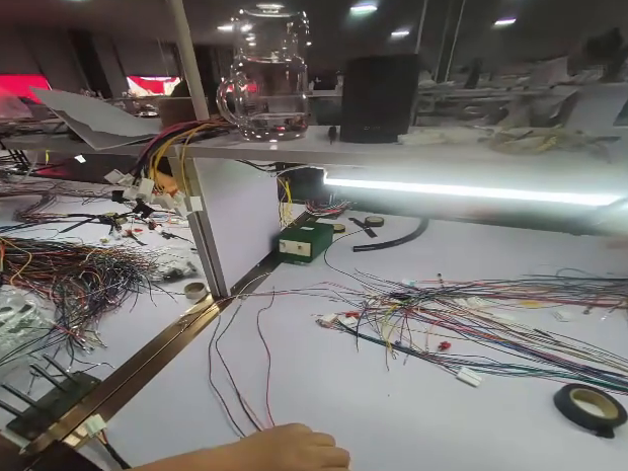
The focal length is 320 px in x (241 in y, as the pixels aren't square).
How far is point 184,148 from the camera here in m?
0.404

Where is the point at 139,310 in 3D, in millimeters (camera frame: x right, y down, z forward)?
(-320, 183, 548)

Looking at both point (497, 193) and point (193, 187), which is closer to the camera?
point (497, 193)

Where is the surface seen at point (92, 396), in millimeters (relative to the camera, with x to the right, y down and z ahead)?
(-299, 289, 390)

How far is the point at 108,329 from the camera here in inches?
19.78

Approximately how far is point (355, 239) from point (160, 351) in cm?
53.9

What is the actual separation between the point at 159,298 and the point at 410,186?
1.656ft

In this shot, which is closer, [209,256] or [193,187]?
[193,187]

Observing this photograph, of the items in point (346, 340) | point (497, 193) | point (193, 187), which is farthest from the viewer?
point (346, 340)

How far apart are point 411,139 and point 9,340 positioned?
2.167 feet

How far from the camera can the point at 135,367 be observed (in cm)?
42.8

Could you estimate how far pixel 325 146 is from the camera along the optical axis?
0.389 metres

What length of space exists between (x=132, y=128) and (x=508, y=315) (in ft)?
2.318

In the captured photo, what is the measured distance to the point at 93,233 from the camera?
0.845 metres

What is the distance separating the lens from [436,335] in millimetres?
503

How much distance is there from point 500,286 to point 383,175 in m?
0.433

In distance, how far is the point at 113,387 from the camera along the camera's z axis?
1.319ft

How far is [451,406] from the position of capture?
1.334 feet

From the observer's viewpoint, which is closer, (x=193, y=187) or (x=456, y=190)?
(x=456, y=190)

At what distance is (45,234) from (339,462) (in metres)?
1.009

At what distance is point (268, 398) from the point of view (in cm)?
39.2

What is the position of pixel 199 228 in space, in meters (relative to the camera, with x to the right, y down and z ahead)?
(-0.182, -0.014, 0.490)

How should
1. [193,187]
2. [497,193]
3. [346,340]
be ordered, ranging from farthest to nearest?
[346,340], [193,187], [497,193]
